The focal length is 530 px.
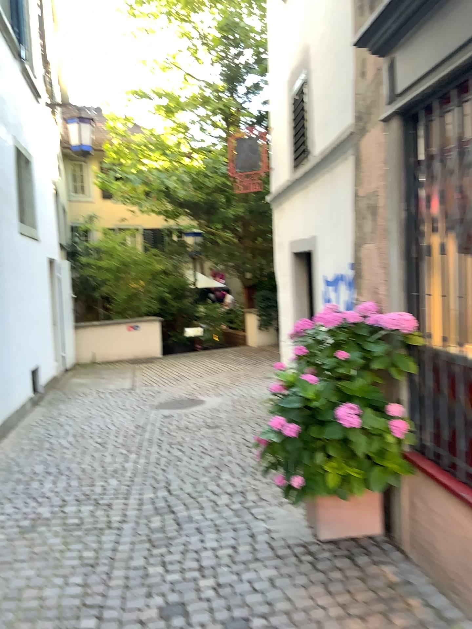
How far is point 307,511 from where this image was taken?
2.94m

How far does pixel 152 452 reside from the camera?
16.4 feet

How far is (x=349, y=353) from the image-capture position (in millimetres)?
2770

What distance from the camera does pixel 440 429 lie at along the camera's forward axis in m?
2.56

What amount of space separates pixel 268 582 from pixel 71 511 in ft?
5.49

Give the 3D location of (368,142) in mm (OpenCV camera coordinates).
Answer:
(823, -1015, 3229)

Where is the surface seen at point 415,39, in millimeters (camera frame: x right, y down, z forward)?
(842, -1252, 2449)

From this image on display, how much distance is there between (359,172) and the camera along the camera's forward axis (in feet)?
11.3

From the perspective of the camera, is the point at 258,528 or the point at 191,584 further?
the point at 258,528

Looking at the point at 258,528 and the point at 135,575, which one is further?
the point at 258,528

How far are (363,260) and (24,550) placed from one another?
2.72m

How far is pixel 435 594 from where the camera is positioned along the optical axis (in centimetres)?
239

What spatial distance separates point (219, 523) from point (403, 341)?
169 cm

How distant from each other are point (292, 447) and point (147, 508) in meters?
1.41

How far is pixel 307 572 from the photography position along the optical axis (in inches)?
104

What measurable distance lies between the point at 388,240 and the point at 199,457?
284 centimetres

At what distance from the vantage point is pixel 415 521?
2715mm

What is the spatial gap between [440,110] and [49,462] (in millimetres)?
4257

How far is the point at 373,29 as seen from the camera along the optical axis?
269cm

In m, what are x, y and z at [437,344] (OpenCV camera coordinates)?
(1.00, 0.18, 2.59)
